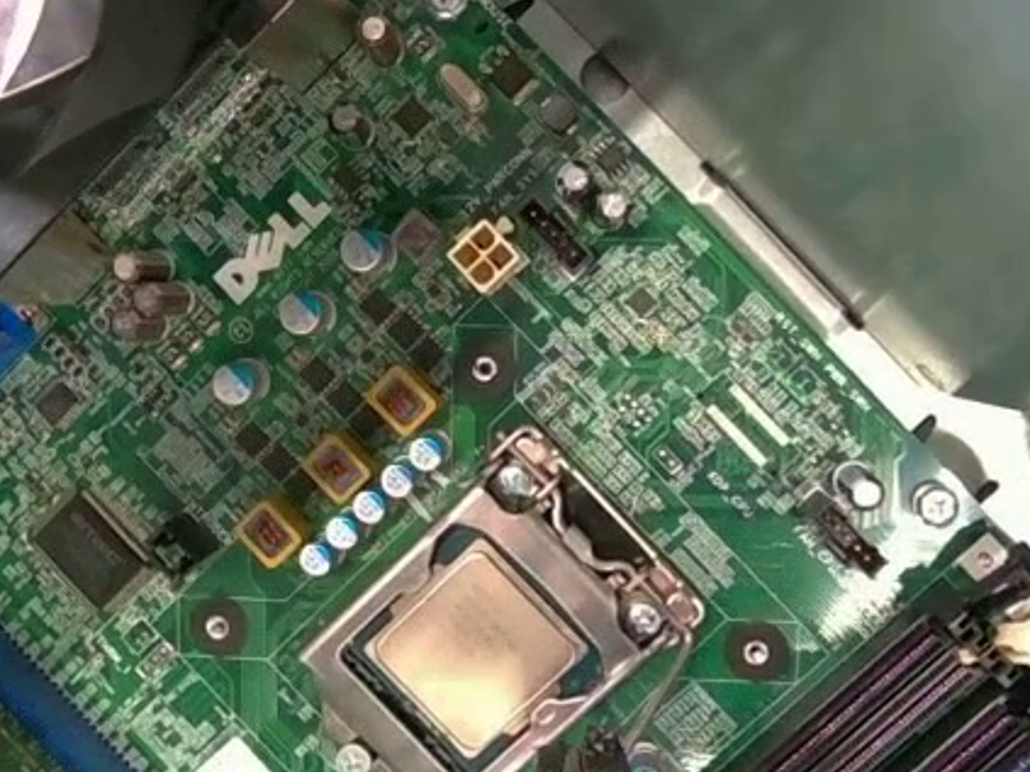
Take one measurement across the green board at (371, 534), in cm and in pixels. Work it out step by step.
Actual size: about 15.8 cm
Opposite edges: (140, 763), (698, 213)
Size in the image = sqrt((698 - 140)^2 + (763 - 213)^2) = 783 px
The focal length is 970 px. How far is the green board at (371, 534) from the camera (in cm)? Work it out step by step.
Depth = focal length * actual size / size in the image = 970 * 15.8 / 783 = 19.6 cm
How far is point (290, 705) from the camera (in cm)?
19.4
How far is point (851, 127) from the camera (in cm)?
11.1
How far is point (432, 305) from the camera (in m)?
0.19
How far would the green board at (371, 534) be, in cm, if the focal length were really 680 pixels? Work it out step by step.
Depth = focal length * actual size / size in the image = 680 * 15.8 / 783 = 13.7 cm
